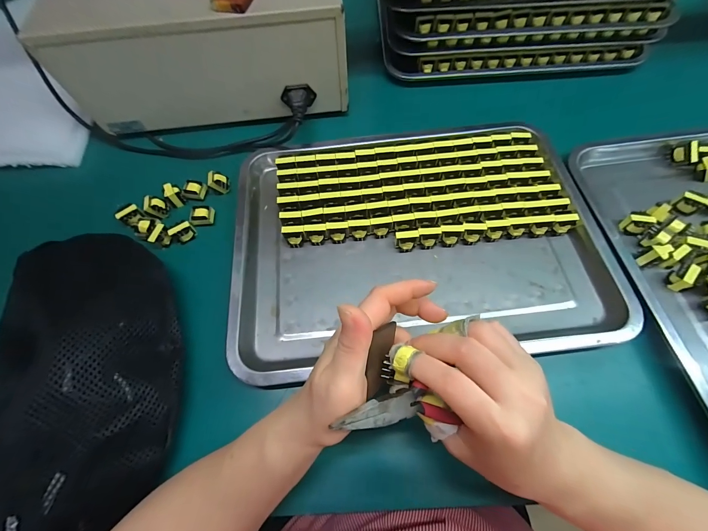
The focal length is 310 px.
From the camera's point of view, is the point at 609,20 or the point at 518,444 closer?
the point at 518,444

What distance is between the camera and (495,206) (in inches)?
13.47

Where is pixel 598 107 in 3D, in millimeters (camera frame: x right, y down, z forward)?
(506, -327, 631)

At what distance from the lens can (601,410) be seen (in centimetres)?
27.6

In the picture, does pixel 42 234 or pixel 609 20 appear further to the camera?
pixel 42 234

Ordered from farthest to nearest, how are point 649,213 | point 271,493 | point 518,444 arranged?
point 649,213, point 271,493, point 518,444

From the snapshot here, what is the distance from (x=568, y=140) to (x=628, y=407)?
0.627 meters

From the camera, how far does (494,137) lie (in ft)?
1.269

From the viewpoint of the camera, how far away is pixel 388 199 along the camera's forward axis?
359 millimetres

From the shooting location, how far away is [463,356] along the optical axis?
0.598 ft

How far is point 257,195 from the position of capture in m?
0.377

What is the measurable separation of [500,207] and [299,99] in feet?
0.920

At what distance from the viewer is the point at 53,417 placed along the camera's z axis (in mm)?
225

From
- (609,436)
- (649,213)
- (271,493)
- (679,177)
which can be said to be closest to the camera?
(271,493)

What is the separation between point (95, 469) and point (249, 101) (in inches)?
23.99

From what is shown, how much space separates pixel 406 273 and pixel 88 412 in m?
0.298

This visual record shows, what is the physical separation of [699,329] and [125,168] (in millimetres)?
755

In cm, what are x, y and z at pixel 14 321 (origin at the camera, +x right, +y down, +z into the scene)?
(-30.4, 5.1, 27.4)

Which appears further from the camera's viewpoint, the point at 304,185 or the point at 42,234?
the point at 42,234

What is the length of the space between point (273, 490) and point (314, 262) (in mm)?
211

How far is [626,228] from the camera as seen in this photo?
1.122 feet

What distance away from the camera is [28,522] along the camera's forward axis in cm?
21.7

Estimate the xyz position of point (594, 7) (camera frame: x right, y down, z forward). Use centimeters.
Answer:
(31.7, -34.0, 40.2)
